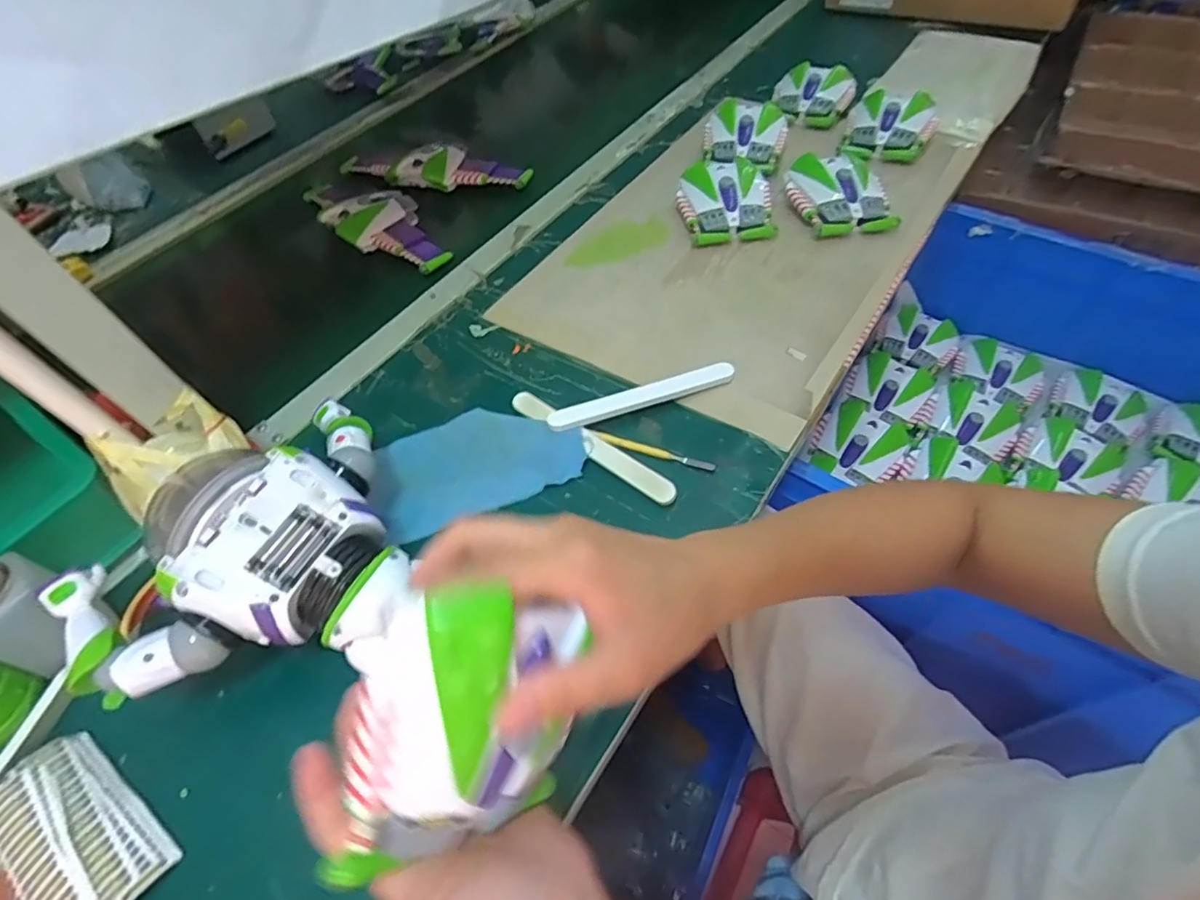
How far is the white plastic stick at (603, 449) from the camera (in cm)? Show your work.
Edge pixels: (515, 395), (674, 499)
Real size: about 16.5 cm
Size in pixels = sqrt((674 - 515)^2 + (499 - 395)^2) = 190 px
Focal length: about 580 px
Distance = focal length * real size / size in pixels = 580 * 16.5 / 190 = 50.4 cm
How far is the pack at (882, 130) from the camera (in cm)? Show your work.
Edge pixels: (846, 126), (936, 125)
Real size: about 11.5 cm
Size in pixels = sqrt((936 - 846)^2 + (126 - 125)^2) = 90 px
Distance = focal length * real size / size in pixels = 580 * 11.5 / 90 = 74.1 cm
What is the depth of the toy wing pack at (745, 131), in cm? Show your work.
Edge pixels: (707, 122), (785, 142)
Real size: about 10.7 cm
Size in pixels = sqrt((785 - 707)^2 + (142 - 122)^2) = 81 px
Distance = focal length * real size / size in pixels = 580 * 10.7 / 81 = 76.6 cm
